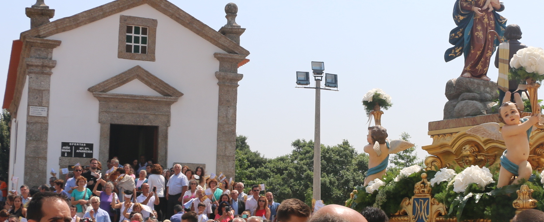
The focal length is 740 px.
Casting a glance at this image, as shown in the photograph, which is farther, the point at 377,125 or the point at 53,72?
the point at 53,72

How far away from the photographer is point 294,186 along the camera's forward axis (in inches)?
2028

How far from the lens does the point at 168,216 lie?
2043 centimetres

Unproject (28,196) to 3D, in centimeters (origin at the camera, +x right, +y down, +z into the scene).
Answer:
(-649, 231, 2070)

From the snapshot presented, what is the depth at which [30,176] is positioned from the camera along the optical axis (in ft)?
77.7

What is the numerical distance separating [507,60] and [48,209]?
13.6 ft

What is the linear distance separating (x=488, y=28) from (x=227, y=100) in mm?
18021

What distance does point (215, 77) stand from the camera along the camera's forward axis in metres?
25.8

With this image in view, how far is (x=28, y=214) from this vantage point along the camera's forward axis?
4.66 m

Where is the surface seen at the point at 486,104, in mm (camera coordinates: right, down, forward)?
(2364, -77, 7977)

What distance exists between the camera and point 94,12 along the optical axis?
2486 centimetres

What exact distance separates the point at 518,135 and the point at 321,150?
44.8 metres

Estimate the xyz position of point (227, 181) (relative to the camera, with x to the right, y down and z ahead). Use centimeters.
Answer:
(-131, 210, 2233)

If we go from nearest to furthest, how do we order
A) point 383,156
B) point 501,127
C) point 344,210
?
1. point 344,210
2. point 501,127
3. point 383,156

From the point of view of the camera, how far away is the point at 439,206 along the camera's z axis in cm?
612

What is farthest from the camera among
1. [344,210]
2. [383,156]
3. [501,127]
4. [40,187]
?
[40,187]

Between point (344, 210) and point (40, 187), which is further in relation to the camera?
point (40, 187)

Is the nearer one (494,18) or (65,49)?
(494,18)

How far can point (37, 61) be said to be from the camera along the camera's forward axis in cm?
2411

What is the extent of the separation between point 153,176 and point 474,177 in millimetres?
15246

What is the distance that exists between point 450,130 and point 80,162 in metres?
18.7

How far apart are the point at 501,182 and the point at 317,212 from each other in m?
3.32

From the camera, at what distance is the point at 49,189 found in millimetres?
20774
